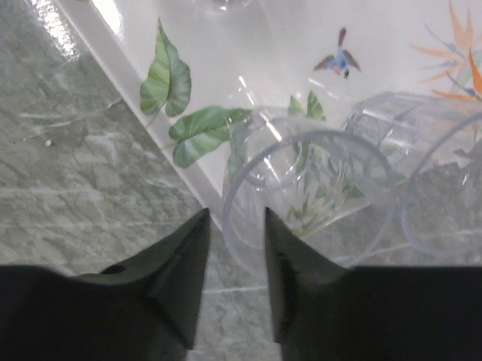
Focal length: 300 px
What is the fingertip distance to the leaf-printed white tray seen at (190, 68)? Give it in inches.

3.9 inches in a straight line.

